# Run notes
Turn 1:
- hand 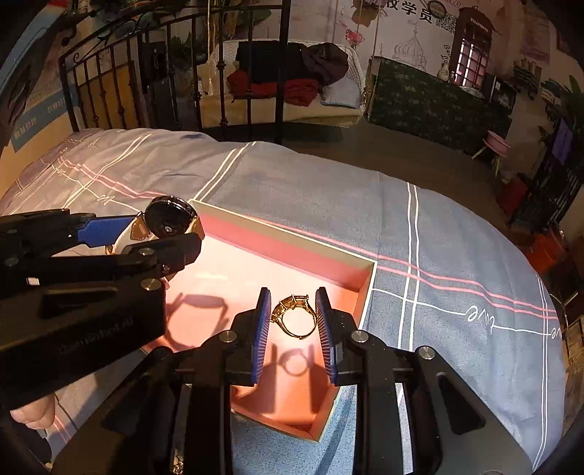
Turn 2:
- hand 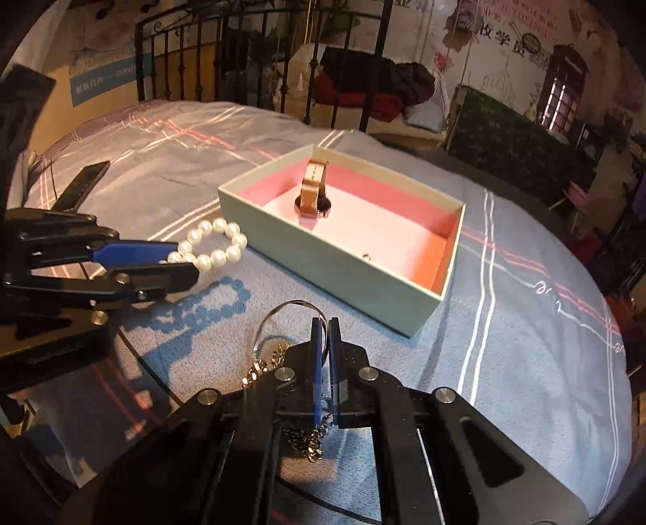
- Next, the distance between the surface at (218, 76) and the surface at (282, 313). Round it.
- ~47in
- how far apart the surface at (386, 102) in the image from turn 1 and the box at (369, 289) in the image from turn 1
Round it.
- ~91in
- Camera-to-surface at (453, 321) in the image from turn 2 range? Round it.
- ~7in
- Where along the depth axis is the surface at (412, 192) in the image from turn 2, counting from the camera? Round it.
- ~10in
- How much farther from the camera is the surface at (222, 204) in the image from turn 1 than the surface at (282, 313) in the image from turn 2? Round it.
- 5in
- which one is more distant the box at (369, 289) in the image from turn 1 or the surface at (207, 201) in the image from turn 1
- the surface at (207, 201) in the image from turn 1
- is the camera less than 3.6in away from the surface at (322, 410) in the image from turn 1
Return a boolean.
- false
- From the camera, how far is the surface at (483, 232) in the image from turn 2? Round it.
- ~11in
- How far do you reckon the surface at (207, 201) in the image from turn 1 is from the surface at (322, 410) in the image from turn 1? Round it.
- ~11in
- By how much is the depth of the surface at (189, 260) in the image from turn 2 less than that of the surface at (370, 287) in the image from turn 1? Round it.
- 1in
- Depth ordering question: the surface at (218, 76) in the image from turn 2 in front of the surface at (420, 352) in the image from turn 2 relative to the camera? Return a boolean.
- false
